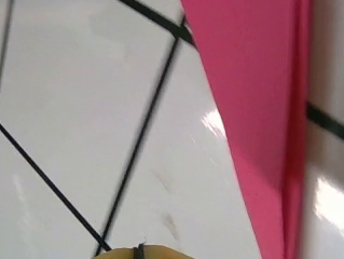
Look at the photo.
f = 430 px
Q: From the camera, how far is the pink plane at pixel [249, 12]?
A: 12.1 cm.
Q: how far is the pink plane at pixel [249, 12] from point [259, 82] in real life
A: 2.0 cm.
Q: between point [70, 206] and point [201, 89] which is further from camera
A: Point [70, 206].
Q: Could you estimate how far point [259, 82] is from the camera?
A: 12.3 cm.
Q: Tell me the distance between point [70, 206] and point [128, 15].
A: 9.6 cm.
